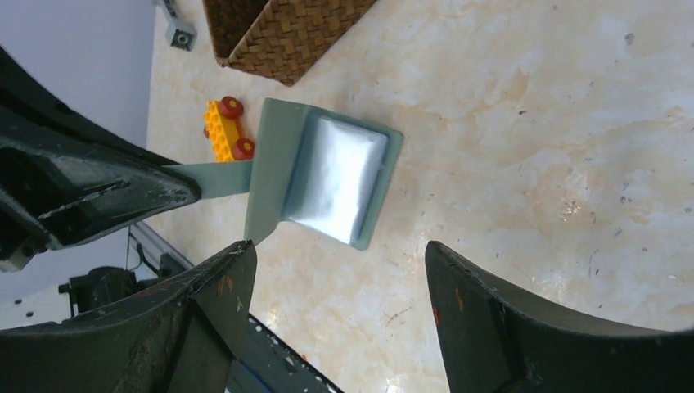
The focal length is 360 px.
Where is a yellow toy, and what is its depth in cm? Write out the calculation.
Position in the image: (232, 146)
Edge pixels: (207, 137), (242, 126)
Apparent size = √((242 − 207)² + (137 − 126)²) = 37 px
True size ≈ 4.3 cm
Distance = focal length × true size / apparent size = 360 × 4.3 / 37 = 41.8 cm
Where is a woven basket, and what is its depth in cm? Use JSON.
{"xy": [273, 36], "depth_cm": 29.5}
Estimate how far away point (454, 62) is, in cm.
24.7
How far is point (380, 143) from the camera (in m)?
0.281
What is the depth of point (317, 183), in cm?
29.8
